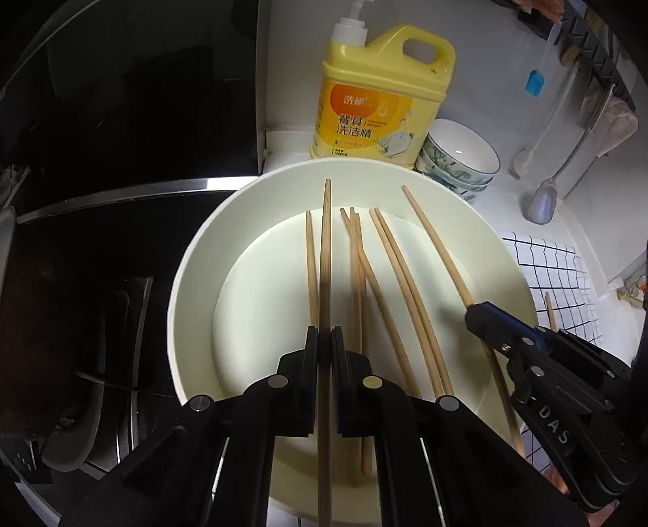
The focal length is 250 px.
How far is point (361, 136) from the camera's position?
241mm

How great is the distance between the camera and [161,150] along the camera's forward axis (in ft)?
0.75

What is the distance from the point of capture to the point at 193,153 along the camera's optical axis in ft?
0.80

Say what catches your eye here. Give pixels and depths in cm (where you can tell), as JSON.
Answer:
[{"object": "yellow detergent bottle", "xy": [381, 93], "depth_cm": 19.5}, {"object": "black stove", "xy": [101, 283]}, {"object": "ladle", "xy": [541, 202]}, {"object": "cream deep plate", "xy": [190, 267], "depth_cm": 14.7}]

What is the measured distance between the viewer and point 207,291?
0.563ft

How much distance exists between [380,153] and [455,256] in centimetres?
14.6

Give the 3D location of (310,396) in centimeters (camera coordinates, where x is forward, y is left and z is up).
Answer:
(7.4, 0.4, -4.1)

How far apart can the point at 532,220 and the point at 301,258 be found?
0.47 meters

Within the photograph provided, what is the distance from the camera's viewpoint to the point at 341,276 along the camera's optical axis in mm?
217

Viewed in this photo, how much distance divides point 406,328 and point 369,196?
137mm

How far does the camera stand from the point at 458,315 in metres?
0.22

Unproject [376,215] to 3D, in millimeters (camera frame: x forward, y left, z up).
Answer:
(255, -55, 59)

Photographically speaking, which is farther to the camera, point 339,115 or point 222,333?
point 339,115

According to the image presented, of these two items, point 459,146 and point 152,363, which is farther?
point 459,146

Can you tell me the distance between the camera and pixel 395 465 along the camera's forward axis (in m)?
0.04

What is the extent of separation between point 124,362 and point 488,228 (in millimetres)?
374

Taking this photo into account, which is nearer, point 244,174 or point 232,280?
point 232,280

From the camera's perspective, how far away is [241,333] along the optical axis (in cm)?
18.1
